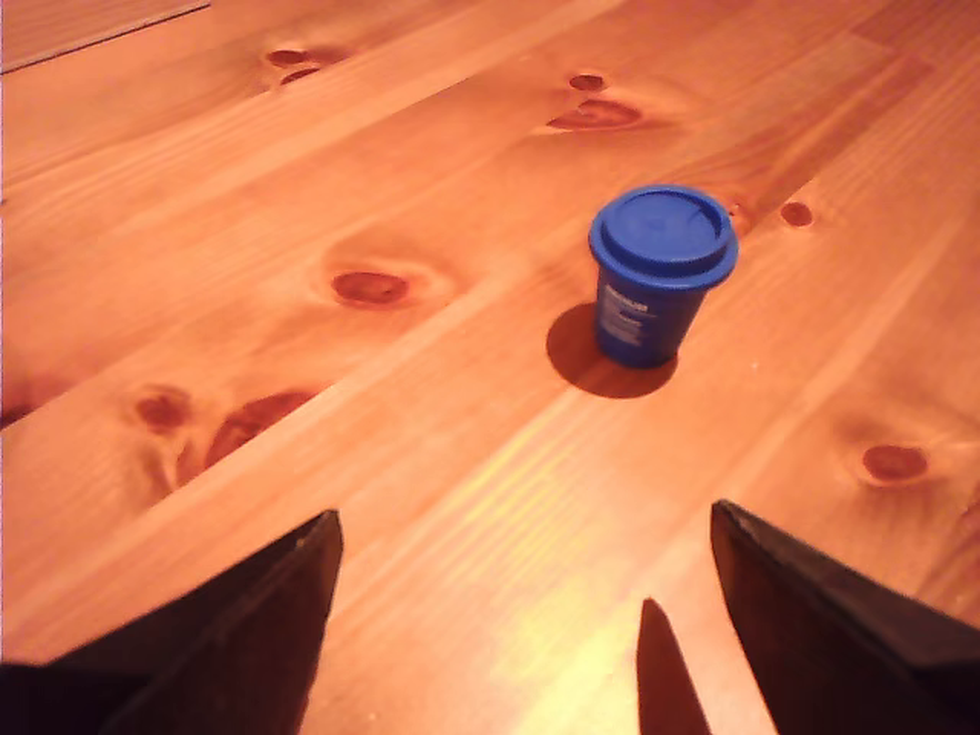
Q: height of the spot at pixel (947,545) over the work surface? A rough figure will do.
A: 0.00 m
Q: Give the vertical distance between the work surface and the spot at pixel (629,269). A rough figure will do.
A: 0.04 m
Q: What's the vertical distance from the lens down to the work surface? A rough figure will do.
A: 0.15 m
